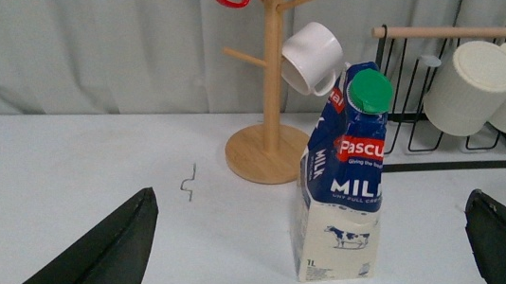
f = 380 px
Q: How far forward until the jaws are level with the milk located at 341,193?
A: Approx. 13.9 cm.
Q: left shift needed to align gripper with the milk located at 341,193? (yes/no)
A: No.
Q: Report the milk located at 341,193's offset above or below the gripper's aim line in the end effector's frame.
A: Down: 12.6 cm.
